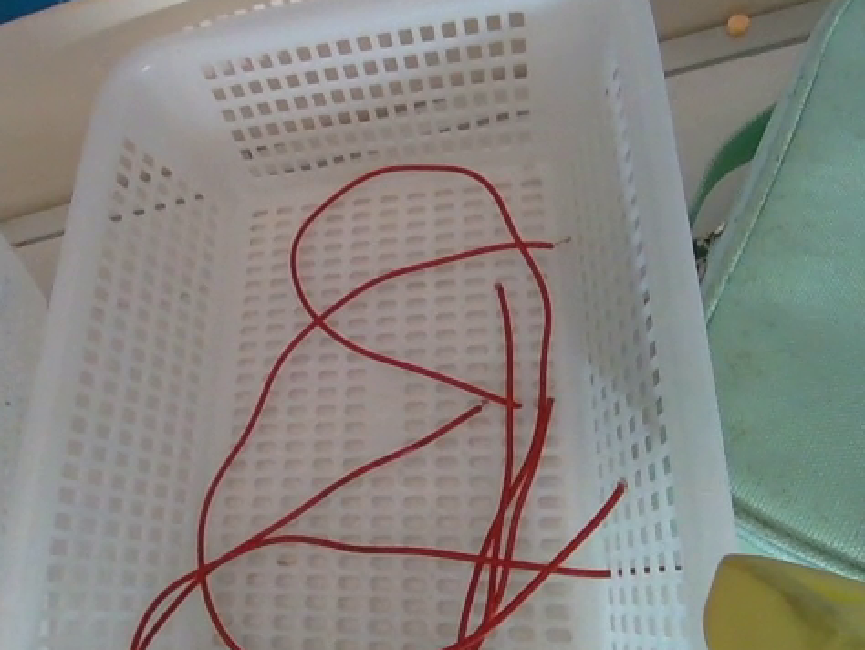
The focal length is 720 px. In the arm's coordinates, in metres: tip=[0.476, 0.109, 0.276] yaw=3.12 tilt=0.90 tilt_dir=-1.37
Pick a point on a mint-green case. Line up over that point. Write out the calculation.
Mint-green case: at (814, 283)
Going straight down, the gripper lands at: (486, 624)
Offset right in the image ≈ 0.128 m
Offset up in the image ≈ 0.113 m
Image right, in the arm's axes = (cos(yaw), sin(yaw)) = (cos(3.12), sin(3.12)) = (-1.000, 0.022)
Image up, in the arm's axes = (-sin(yaw), cos(yaw)) = (-0.022, -1.000)
Move = offset right × image right + offset up × image up = 0.128 × (-1.000, 0.022) + 0.113 × (-0.022, -1.000) = (-0.130, -0.110) m
Target = tip + move = (0.476, 0.109) + (-0.130, -0.110) = (0.346, -0.001) m
Length of the move = √((-0.130)² + (-0.110)²) = 0.170 m
Lined up to begin with (within 0.02 m)? 0.170 ≥ 0.02, so no
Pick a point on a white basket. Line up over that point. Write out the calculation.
White basket: at (519, 73)
Going straight down, the gripper lands at: (486, 624)
Offset right in the image ≈ 0.036 m
Offset up in the image ≈ 0.254 m
Image right, in the arm's axes = (cos(yaw), sin(yaw)) = (cos(3.12), sin(3.12)) = (-1.000, 0.022)
Image up, in the arm's axes = (-sin(yaw), cos(yaw)) = (-0.022, -1.000)
Move = offset right × image right + offset up × image up = 0.036 × (-1.000, 0.022) + 0.254 × (-0.022, -1.000) = (-0.042, -0.253) m
Target = tip + move = (0.476, 0.109) + (-0.042, -0.253) = (0.434, -0.144) m
Length of the move = √((-0.042)² + (-0.253)²) = 0.256 m
Lined up to begin with (within 0.02 m)? 0.256 ≥ 0.02, so no
